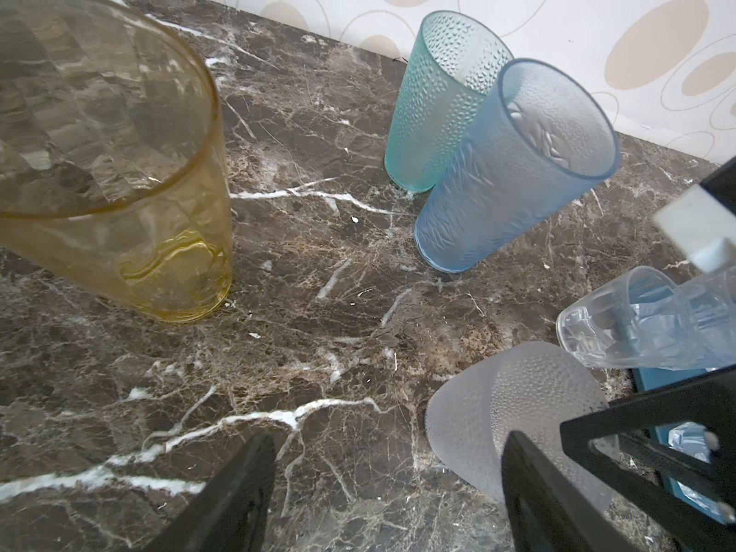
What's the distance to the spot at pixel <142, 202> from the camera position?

0.089 m.

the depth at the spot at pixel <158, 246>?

0.111 m.

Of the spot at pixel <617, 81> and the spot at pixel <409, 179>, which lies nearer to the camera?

The spot at pixel <409, 179>.

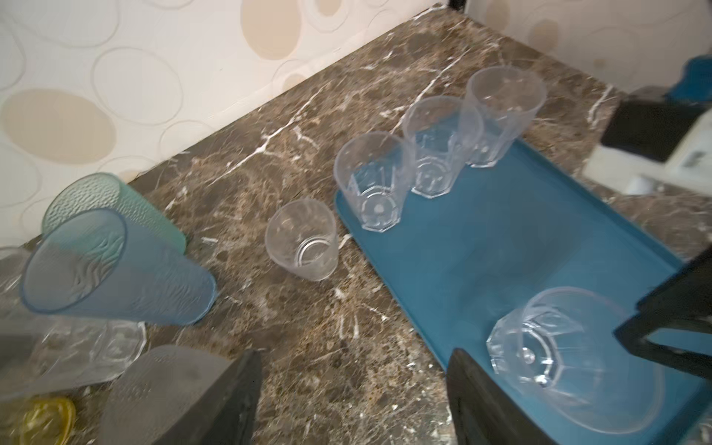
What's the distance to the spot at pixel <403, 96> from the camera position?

0.439 m.

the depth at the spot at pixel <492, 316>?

0.267 m.

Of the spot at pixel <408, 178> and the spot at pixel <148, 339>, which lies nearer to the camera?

The spot at pixel <408, 178>.

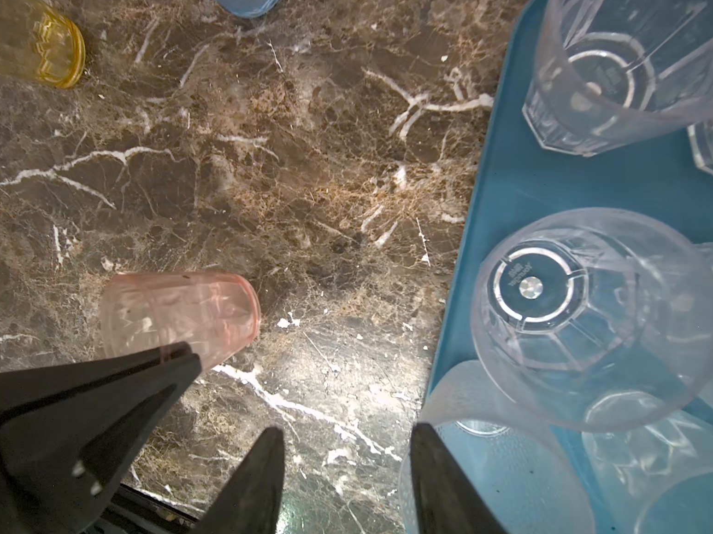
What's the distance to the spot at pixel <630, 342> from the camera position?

0.152 m.

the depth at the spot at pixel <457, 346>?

0.227 m.

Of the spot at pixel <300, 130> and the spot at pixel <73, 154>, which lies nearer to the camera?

The spot at pixel <300, 130>.

